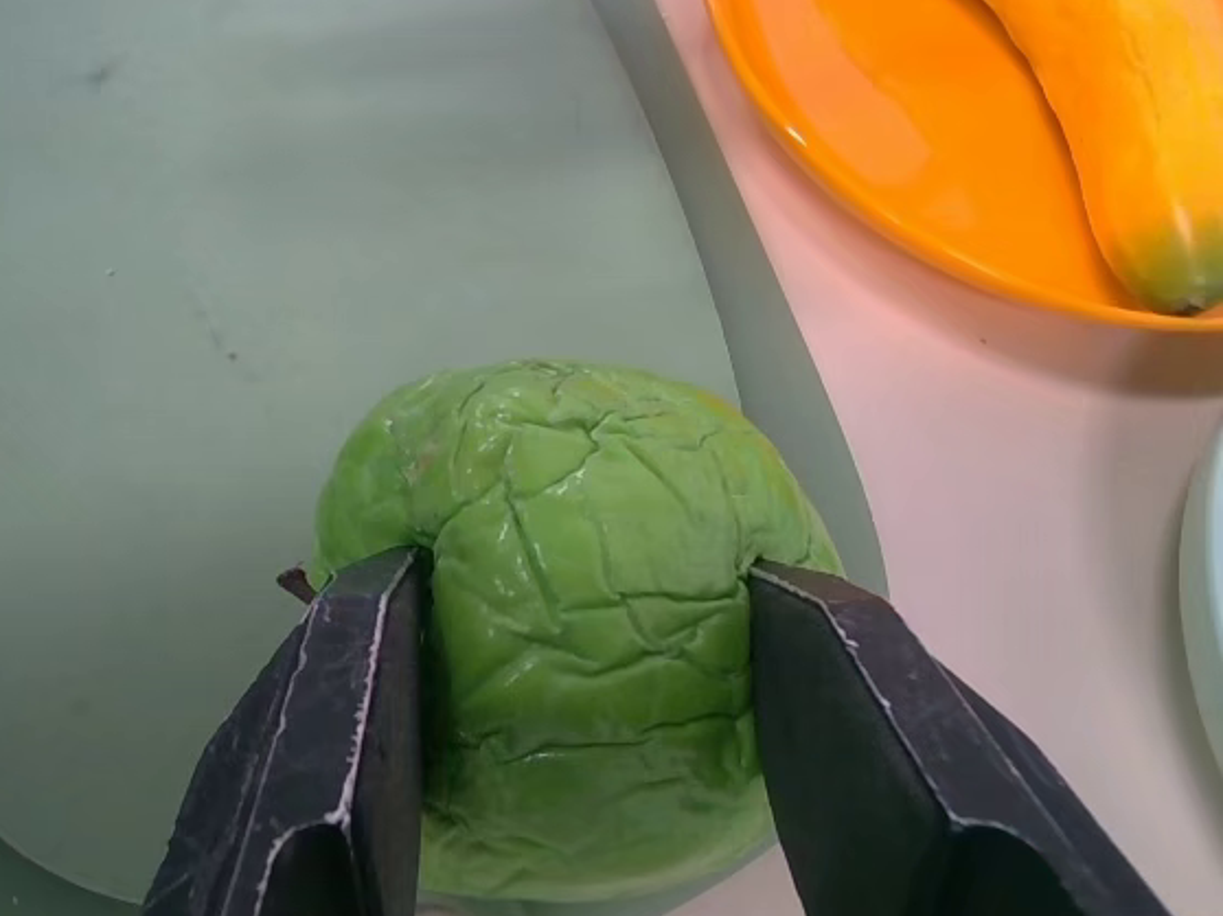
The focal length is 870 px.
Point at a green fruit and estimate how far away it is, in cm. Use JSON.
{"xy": [597, 507], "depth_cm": 8.6}
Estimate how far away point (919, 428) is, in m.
0.190
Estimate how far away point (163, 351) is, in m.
0.169
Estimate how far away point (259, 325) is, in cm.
17.4
